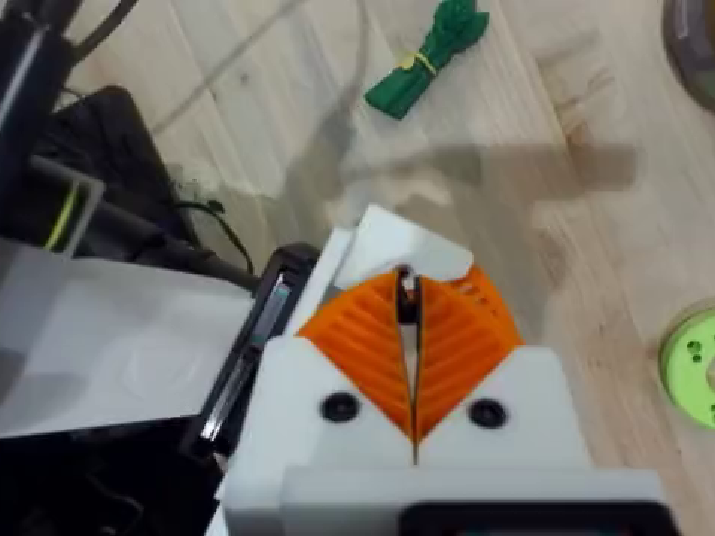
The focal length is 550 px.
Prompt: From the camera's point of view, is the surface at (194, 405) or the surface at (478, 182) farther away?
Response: the surface at (478, 182)

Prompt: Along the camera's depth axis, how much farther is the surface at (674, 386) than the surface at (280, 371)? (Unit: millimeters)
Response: about 218 mm

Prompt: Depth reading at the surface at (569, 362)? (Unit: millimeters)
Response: about 408 mm

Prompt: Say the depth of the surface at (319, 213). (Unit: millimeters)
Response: about 422 mm

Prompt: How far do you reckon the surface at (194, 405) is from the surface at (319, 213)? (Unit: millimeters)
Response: about 221 mm

